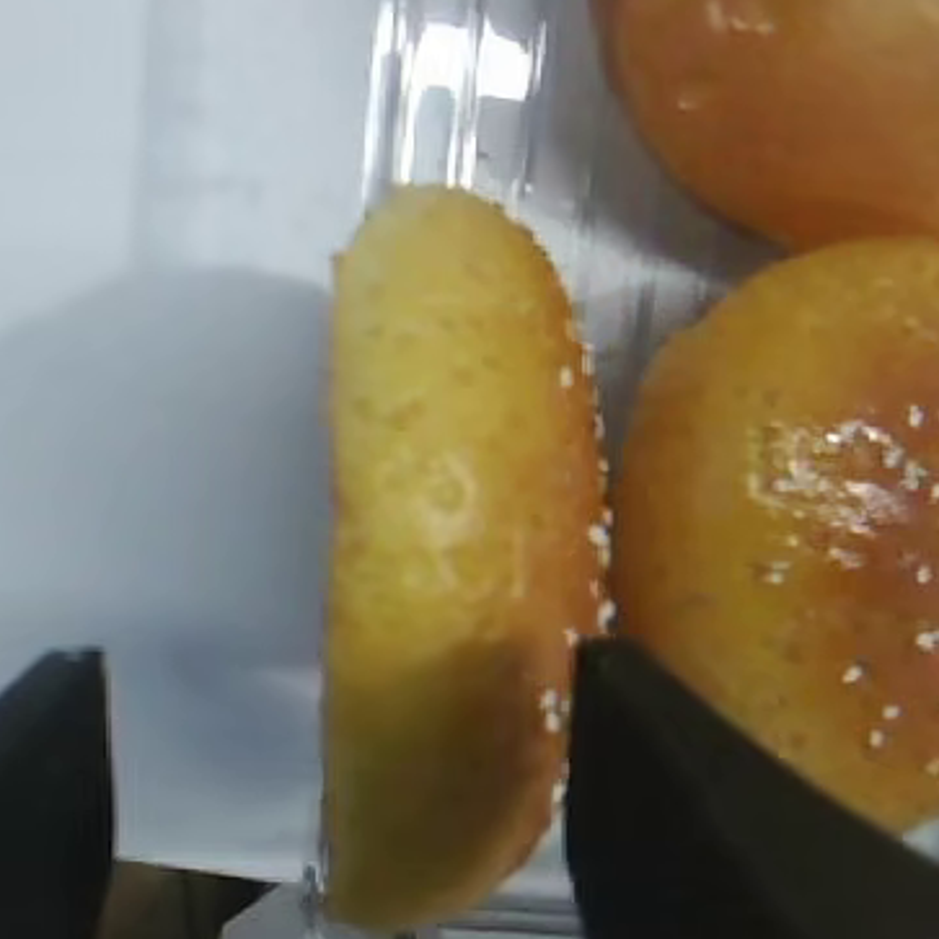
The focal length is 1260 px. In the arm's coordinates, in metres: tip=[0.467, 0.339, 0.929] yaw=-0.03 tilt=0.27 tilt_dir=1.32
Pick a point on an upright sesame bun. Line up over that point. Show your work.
Upright sesame bun: at (459, 554)
Where the gripper would land: (332, 760)
Error right in the picture ≈ 0.012 m
Error up in the picture ≈ 0.020 m
Picture right, in the arm's axes = (cos(yaw), sin(yaw)) = (cos(-0.03), sin(-0.03)) = (1.000, -0.030)
Picture up, in the arm's axes = (-sin(yaw), cos(yaw)) = (0.030, 1.000)
Move = error right · picture right + error up · picture up = 0.012 · (1.000, -0.030) + 0.020 · (0.030, 1.000) = (0.013, 0.020) m
Goal = tip + move = (0.467, 0.339) + (0.013, 0.020) = (0.480, 0.359) m
Length of the move = √(0.013² + 0.020²) = 0.024 m
Lined up before the move (within 0.02 m)? 0.024 ≥ 0.02, so no
